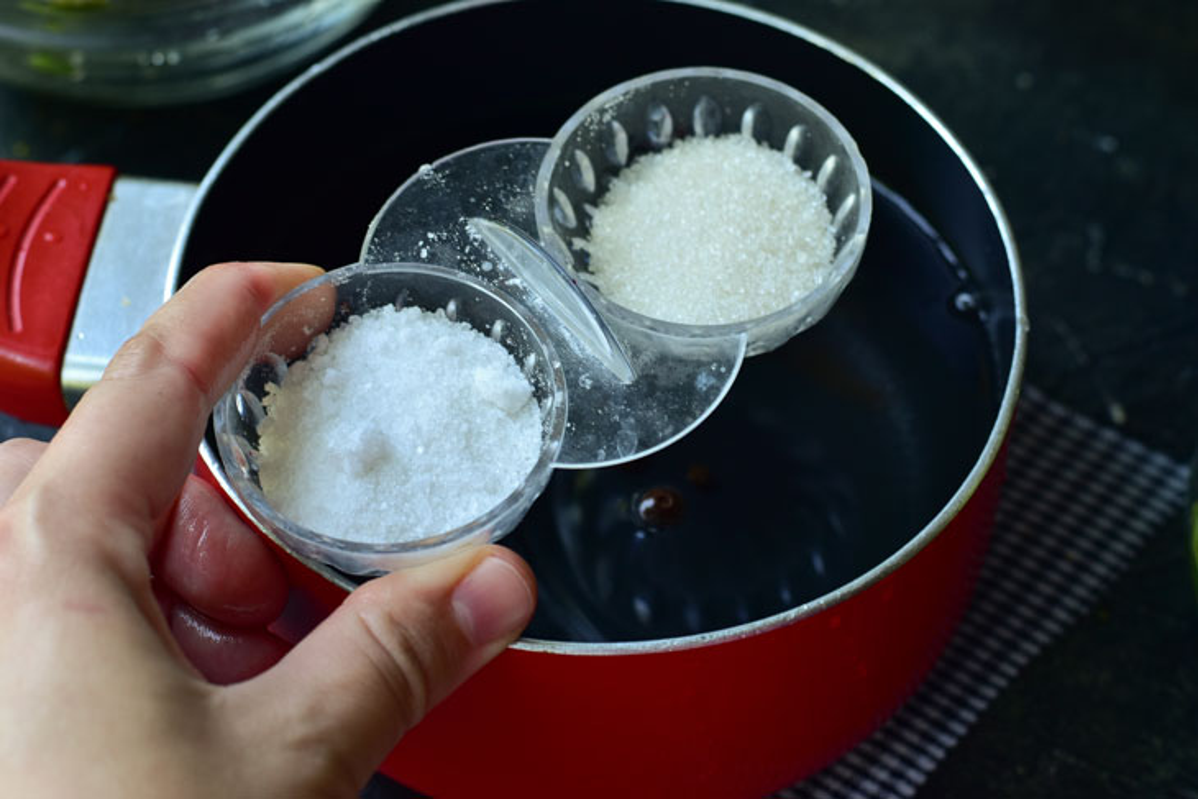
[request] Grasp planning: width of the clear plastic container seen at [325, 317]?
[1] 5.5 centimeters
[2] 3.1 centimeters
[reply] 1
